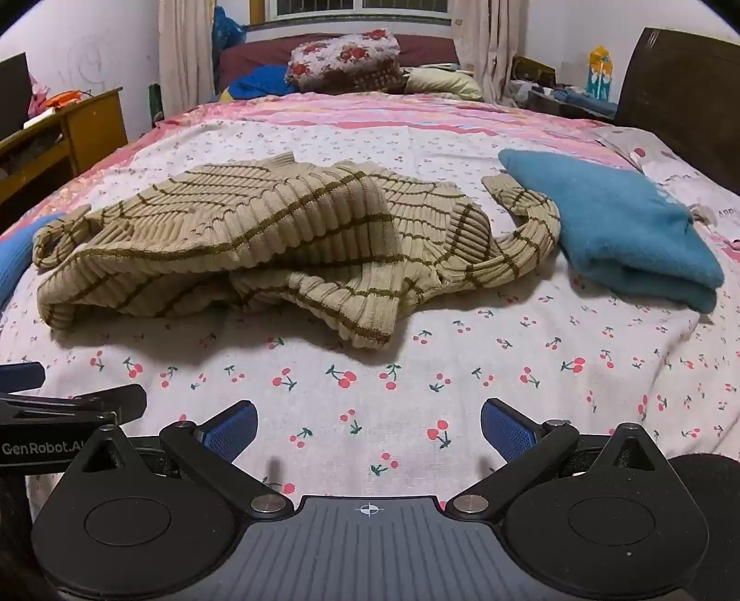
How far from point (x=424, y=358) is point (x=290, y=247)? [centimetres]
11 cm.
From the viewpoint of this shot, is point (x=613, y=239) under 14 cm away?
Nope.
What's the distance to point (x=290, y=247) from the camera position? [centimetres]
20 cm.
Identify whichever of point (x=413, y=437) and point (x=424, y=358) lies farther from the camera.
Point (x=424, y=358).
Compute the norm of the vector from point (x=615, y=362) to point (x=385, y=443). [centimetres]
16 cm.
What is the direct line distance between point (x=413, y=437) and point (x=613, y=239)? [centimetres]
23 cm.
